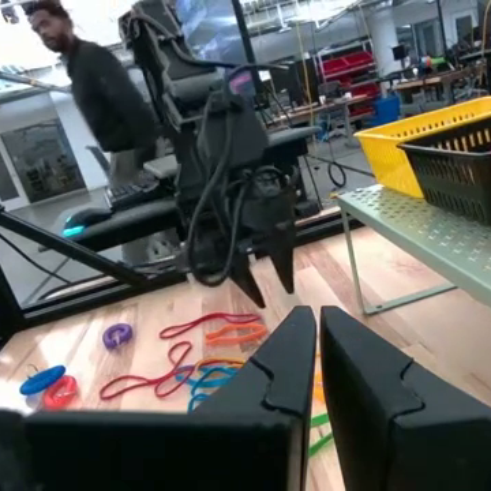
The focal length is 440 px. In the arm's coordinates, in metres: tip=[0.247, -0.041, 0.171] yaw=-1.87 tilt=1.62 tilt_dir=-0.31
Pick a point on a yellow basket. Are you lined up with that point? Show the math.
Yellow basket: at (381, 138)
Going straight down, the gripper lands: below the picture
Gap right in the picture ≈ 0.085 m
Gap up in the picture ≈ 0.298 m
Picture right, in the arm's axes = (cos(yaw), sin(yaw)) = (cos(-1.87), sin(-1.87)) = (-0.295, -0.956)
Picture up, in the arm's axes = (-sin(yaw), cos(yaw)) = (0.956, -0.295)
Move = gap right * picture right + gap up * picture up = 0.085 * (-0.295, -0.956) + 0.298 * (0.956, -0.295) = (0.260, -0.169) m
Target = tip + move = (0.247, -0.041) + (0.260, -0.169) = (0.507, -0.210) m
Length of the move = sqrt(0.260^2 + (-0.169)^2) = 0.310 m
Lined up (within 0.02 m)? 0.310 >= 0.02, so no
